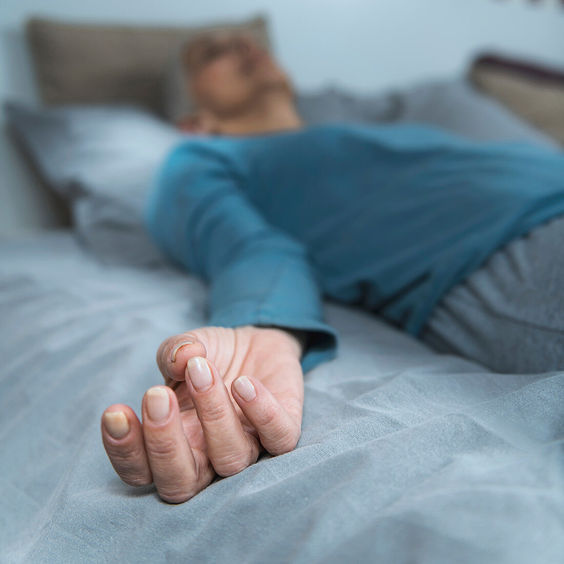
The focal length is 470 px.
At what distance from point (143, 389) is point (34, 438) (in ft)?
0.36

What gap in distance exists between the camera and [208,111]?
1.25 meters

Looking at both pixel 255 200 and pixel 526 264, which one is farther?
pixel 255 200

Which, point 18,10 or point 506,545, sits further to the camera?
point 18,10

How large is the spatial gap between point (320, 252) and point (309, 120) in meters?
0.79

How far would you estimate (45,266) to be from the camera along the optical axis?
0.82 metres

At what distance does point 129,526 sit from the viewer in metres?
0.32

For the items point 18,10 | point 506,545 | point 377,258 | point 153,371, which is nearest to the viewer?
point 506,545

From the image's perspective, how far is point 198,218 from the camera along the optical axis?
768mm

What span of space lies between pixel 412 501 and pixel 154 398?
0.17 m

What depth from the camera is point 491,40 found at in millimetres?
2193

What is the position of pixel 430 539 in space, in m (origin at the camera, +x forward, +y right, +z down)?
(0.22, 0.07, 0.12)

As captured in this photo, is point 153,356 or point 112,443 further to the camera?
point 153,356

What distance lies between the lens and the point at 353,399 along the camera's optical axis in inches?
16.0

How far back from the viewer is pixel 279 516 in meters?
0.28

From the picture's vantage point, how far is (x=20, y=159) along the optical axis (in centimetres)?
139

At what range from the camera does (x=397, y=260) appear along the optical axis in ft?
2.11

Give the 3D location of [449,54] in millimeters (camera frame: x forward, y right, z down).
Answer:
(2135, 756, -1027)

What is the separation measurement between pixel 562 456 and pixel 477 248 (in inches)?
13.8

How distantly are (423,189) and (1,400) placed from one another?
0.61 metres

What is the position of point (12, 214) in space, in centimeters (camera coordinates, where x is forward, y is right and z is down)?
(142, -81, -20)

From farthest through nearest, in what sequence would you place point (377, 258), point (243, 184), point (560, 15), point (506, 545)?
point (560, 15), point (243, 184), point (377, 258), point (506, 545)

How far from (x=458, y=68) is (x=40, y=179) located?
1.82 m
